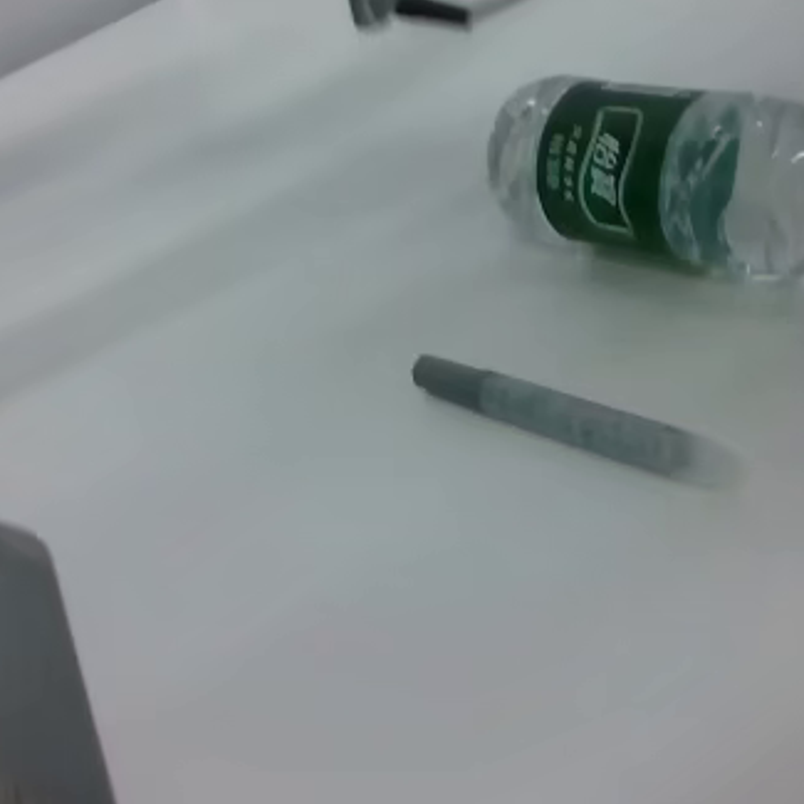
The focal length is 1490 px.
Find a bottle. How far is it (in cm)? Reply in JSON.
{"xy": [738, 186], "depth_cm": 47.9}
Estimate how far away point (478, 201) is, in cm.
61.3
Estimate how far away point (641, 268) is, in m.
0.542
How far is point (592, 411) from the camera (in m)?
0.473
